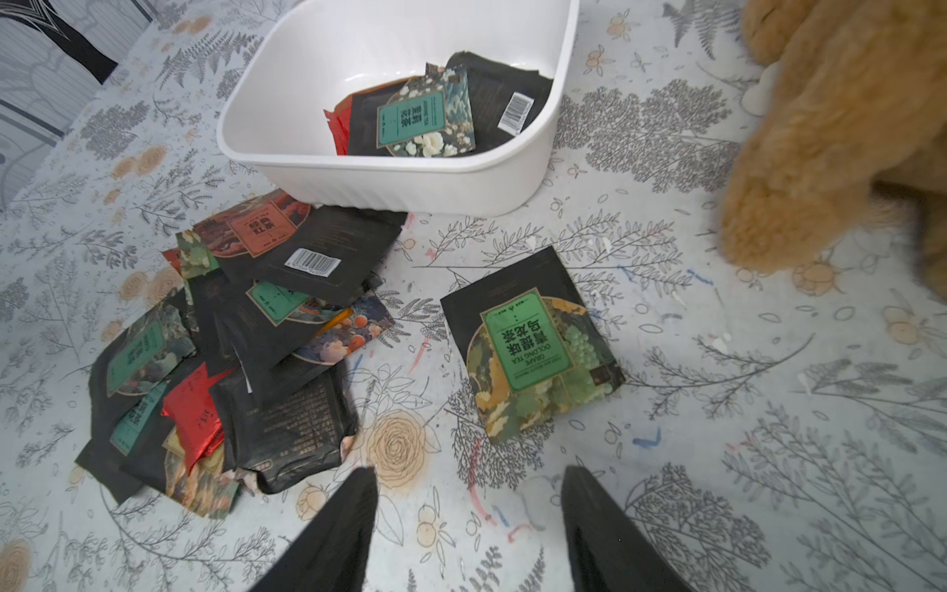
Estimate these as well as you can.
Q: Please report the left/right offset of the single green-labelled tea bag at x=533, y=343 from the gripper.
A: 35 millimetres right or so.
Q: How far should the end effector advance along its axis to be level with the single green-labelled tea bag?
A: It's 95 millimetres.
